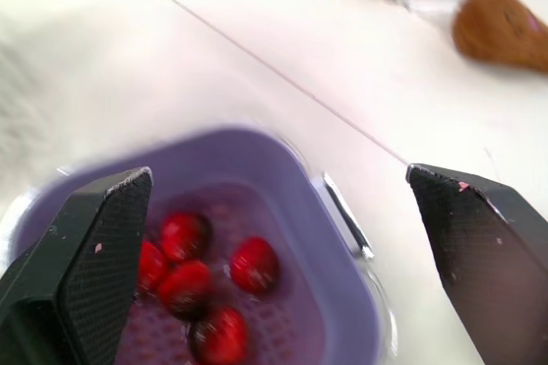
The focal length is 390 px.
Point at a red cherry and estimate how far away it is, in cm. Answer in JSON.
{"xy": [254, 265], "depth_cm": 20.8}
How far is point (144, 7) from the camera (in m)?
0.350
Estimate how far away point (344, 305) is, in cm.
20.0
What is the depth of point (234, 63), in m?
0.328
